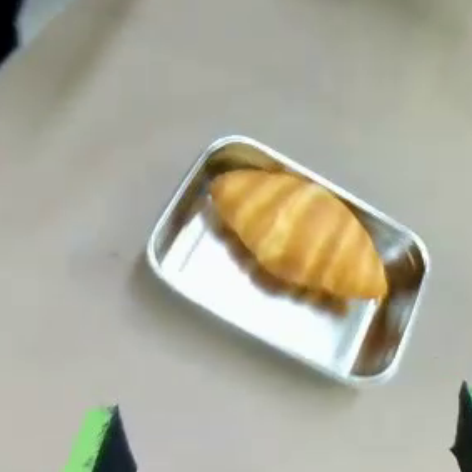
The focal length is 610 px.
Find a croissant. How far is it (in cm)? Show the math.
Location: (302, 234)
Opposite edges: (238, 170), (366, 297)
Size in pixels = √((366 − 238)² + (297 − 170)²) = 180 px
Actual size ≈ 13.1 cm
Depth = focal length × actual size ÷ size in pixels = 610 × 13.1 ÷ 180 = 44.4 cm
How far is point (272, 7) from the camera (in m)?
0.57
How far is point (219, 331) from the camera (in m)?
0.43
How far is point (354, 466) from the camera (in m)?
0.41
